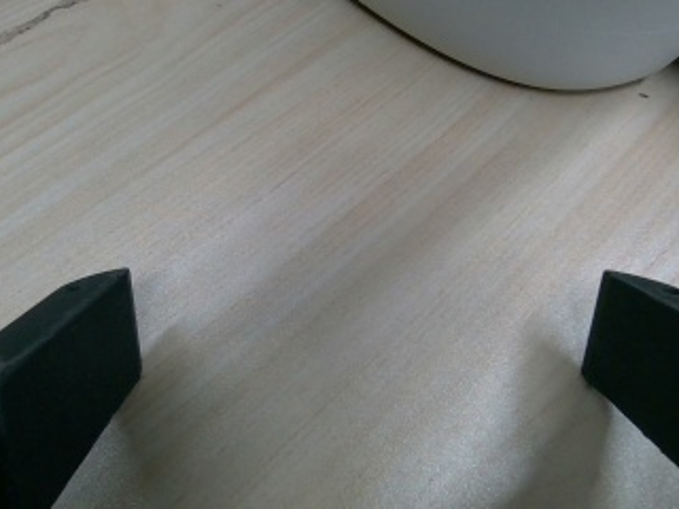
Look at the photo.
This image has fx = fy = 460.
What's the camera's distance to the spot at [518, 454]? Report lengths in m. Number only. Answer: 0.09
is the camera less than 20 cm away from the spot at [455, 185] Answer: yes
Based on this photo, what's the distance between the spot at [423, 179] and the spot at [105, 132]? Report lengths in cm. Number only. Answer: 9
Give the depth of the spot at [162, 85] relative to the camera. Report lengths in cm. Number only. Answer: 14
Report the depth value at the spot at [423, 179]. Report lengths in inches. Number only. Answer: 5
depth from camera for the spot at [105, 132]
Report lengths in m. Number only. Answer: 0.13
